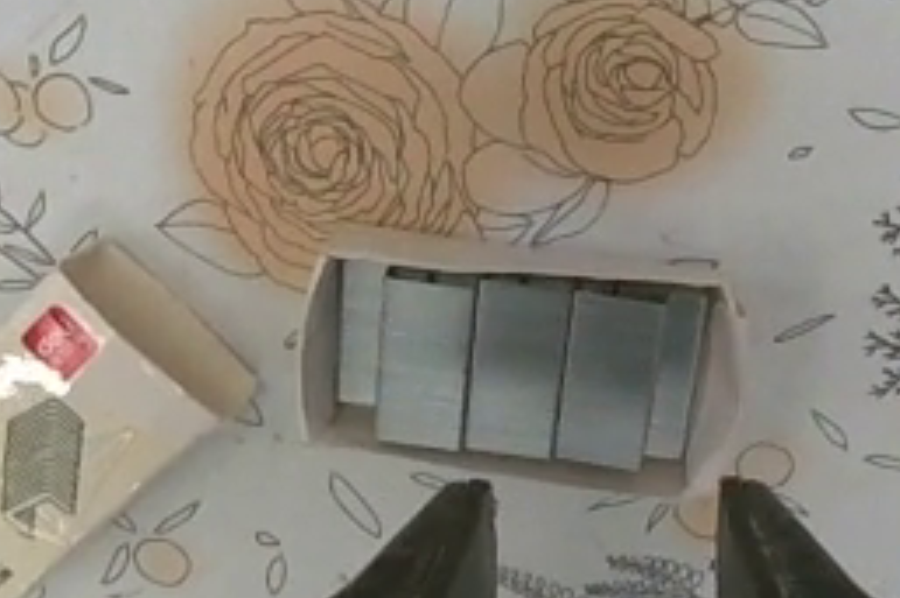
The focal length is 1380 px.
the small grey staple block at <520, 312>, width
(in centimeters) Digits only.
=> 1.2
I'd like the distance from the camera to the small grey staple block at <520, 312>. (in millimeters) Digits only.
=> 185
